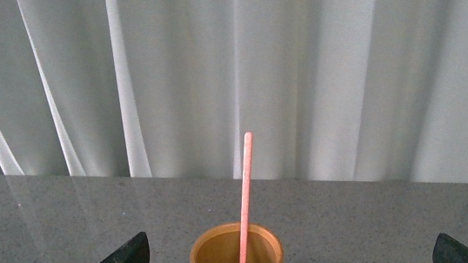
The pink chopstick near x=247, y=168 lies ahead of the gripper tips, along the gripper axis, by 21 cm.
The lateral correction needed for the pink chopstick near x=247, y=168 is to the left.
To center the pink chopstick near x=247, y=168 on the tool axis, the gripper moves 2 cm to the left and 10 cm down.
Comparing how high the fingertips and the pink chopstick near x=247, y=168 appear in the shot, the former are lower.
